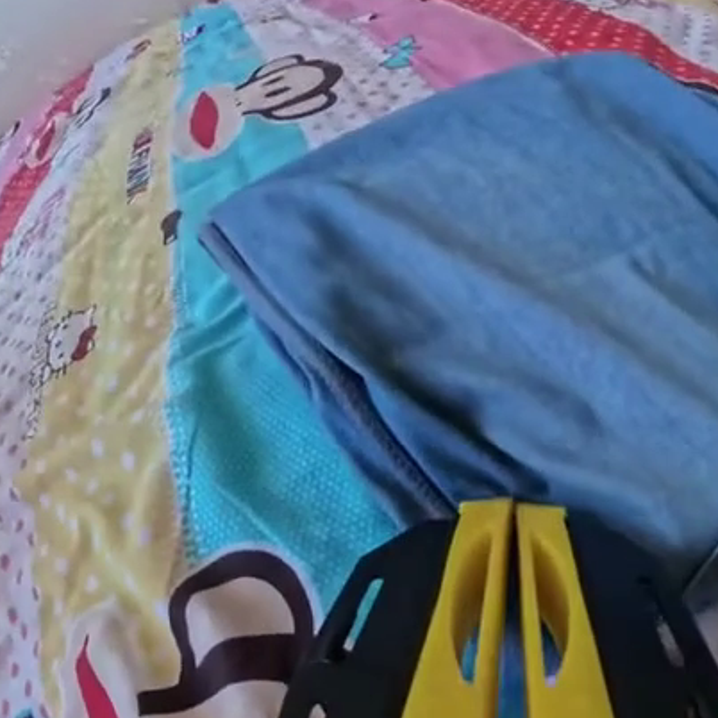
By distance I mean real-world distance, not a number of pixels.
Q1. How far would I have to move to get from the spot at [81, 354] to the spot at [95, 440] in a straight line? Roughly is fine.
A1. approx 86 millimeters

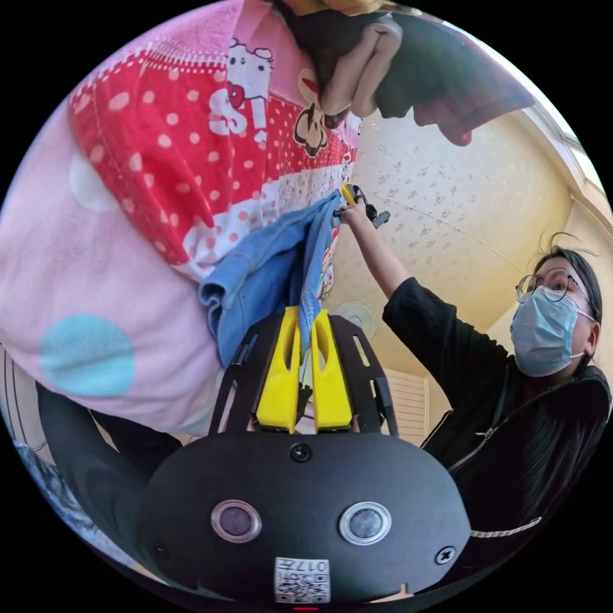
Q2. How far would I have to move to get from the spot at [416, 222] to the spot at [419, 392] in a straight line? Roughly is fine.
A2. approx 2564 millimeters

